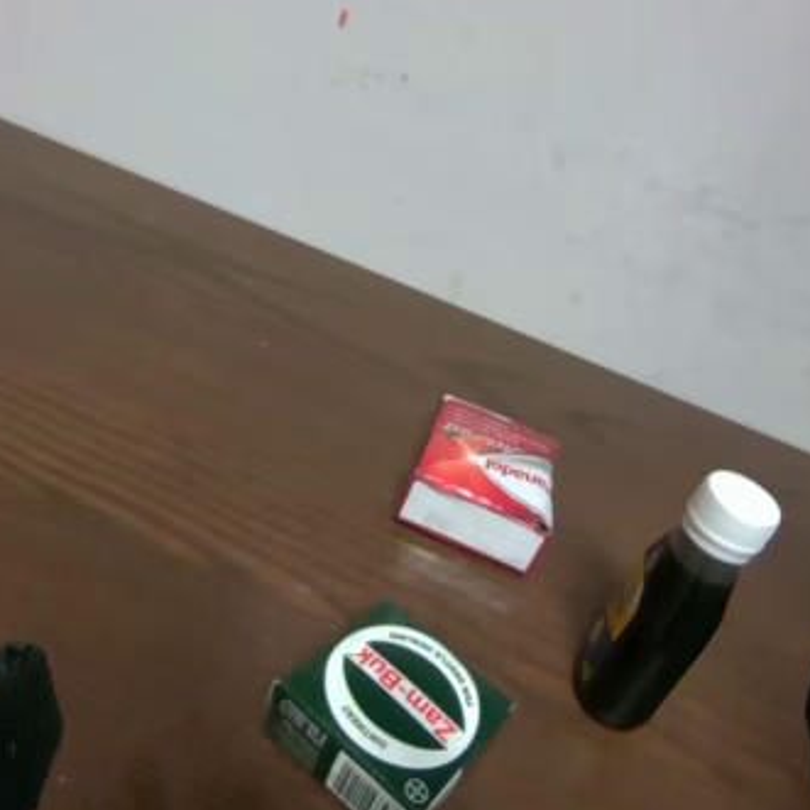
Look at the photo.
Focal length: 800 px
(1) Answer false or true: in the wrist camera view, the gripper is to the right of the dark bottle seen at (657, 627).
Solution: false
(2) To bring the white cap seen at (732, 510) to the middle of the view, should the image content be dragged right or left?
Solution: left
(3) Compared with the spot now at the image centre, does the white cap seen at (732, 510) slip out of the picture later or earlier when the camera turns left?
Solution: earlier
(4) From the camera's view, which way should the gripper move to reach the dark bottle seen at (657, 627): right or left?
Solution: right
